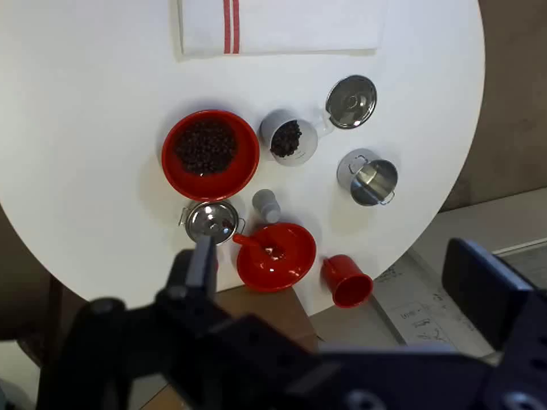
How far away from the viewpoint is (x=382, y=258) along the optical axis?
962 mm

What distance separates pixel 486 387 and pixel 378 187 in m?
0.673

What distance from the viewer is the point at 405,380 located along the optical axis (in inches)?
3.52

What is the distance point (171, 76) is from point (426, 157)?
0.524 m

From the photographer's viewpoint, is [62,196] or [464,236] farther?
[464,236]

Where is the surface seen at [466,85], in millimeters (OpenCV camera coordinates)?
(363, -226, 812)

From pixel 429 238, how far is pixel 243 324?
69.10 inches

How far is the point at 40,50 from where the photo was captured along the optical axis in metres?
0.591

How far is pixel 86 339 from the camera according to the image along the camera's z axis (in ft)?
0.303

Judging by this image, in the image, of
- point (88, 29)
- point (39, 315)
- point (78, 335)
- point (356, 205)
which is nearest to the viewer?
point (78, 335)

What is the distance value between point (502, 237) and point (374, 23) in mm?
1294

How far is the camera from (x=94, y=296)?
31.77 inches

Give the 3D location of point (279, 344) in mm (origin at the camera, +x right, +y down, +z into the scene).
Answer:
(1, 30, 89)

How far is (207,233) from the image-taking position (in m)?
0.757

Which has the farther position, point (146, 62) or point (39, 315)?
point (39, 315)

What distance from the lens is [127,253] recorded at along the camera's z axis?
783 mm

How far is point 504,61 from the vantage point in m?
1.610

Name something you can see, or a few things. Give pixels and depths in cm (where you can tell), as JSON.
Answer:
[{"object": "round red bowl", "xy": [207, 188], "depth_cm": 71.7}, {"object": "shiny metal vessel", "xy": [211, 221], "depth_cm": 74.9}, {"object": "round white bench", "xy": [73, 148], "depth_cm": 66.5}, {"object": "red-handled spoon", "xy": [247, 242], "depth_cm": 76.8}, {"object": "clear handled cup", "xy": [274, 126]}, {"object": "round steel lid", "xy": [352, 101], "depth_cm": 74.8}]
